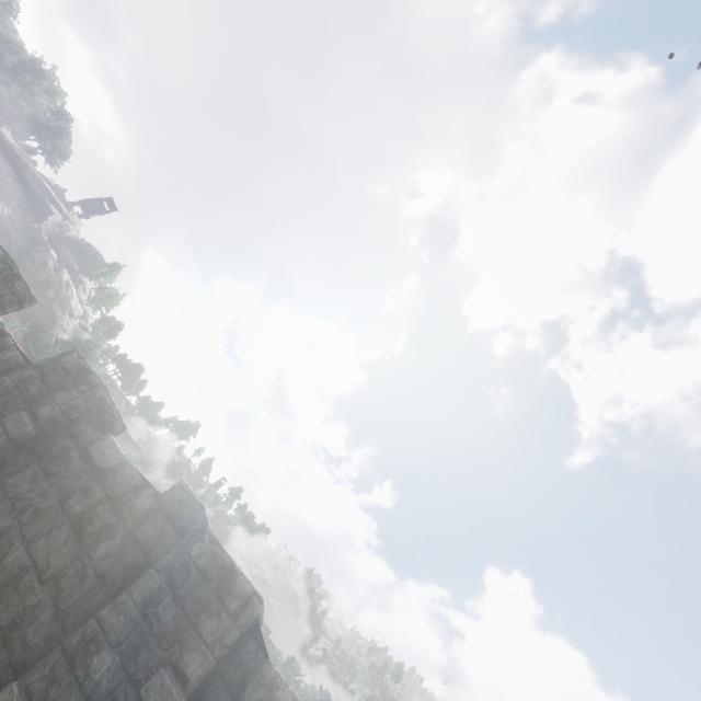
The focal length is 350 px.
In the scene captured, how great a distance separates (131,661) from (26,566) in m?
1.98

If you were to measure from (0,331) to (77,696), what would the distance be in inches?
265

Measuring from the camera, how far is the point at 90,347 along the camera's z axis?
48.1 m

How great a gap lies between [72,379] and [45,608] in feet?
10.9

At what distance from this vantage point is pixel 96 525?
4824mm

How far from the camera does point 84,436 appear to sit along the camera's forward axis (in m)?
5.68

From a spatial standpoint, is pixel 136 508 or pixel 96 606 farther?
pixel 136 508

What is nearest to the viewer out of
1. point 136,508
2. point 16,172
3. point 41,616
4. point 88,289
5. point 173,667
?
point 173,667

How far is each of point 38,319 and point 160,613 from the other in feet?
208

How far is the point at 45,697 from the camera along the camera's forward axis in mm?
3387

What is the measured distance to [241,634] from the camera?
4.09 meters

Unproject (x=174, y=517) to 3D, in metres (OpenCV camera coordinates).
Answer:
(-2.51, 2.38, 5.00)

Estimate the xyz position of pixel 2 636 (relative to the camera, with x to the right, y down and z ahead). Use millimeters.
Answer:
(-3880, 3195, 3910)

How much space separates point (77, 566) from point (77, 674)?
1285 mm

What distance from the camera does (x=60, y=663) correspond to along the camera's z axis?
356cm

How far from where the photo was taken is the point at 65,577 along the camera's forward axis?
4363 mm

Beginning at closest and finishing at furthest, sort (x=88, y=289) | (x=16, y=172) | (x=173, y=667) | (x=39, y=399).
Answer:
(x=173, y=667), (x=39, y=399), (x=16, y=172), (x=88, y=289)

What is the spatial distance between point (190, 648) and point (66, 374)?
477cm

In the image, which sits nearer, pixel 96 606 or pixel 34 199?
pixel 96 606

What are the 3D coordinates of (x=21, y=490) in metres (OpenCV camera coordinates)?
(-4.68, 1.98, 4.98)

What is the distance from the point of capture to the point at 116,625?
151 inches

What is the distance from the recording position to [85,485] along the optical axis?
5160mm

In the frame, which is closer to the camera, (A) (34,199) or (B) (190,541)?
(B) (190,541)
